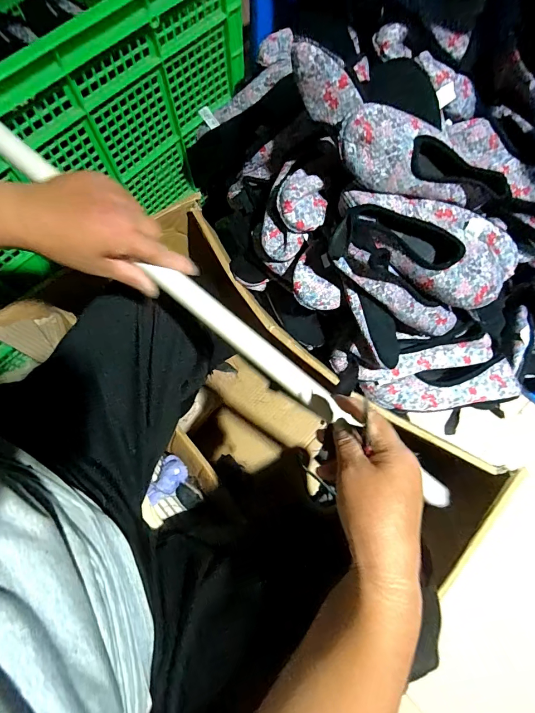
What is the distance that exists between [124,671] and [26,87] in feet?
2.22

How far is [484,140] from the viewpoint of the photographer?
0.53 m

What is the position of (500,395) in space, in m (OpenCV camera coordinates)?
(0.381, 0.063, 0.578)

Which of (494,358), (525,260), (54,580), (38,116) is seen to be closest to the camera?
(54,580)

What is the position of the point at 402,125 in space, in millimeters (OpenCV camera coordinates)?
(169, -290, 444)

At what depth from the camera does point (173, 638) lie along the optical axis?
13.65 inches

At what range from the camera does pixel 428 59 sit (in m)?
0.49

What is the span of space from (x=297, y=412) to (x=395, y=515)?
574 millimetres

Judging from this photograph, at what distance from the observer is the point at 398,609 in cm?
22.5

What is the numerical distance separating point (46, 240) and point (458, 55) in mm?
588

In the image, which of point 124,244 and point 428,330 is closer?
point 124,244

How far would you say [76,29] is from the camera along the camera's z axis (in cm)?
45.8

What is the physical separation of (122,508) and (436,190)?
573mm

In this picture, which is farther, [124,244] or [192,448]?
[192,448]

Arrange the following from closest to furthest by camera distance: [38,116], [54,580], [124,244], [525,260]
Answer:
[54,580] < [124,244] < [38,116] < [525,260]

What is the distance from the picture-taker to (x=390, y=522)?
24.1 centimetres

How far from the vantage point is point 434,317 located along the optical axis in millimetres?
540

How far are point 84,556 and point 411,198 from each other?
581 millimetres

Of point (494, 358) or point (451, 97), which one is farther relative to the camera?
point (494, 358)

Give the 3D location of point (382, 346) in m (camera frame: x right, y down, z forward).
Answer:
(0.192, -0.017, 0.592)

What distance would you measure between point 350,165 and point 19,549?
52.1cm

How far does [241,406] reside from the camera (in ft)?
2.68

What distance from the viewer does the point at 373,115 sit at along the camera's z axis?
0.44 m
